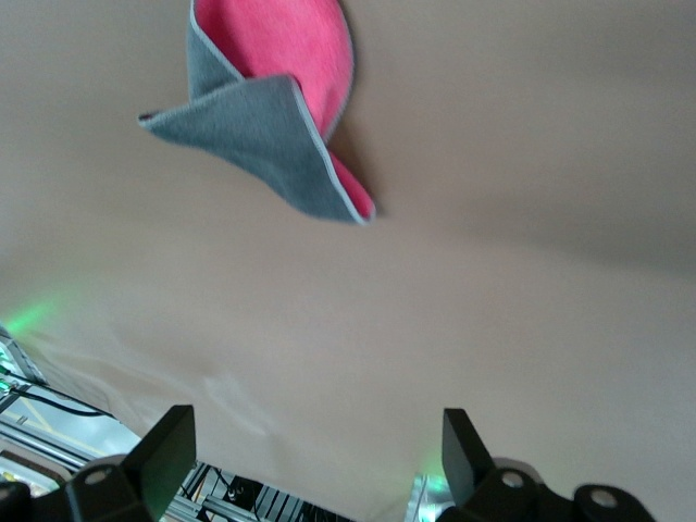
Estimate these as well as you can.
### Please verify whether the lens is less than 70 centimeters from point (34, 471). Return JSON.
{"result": false}

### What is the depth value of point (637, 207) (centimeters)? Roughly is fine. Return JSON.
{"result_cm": 27}

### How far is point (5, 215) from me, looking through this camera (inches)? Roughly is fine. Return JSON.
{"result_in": 22}

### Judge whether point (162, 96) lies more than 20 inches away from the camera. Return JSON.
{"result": false}

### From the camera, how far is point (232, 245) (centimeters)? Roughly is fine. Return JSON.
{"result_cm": 44}

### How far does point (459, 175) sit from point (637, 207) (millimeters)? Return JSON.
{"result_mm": 117}

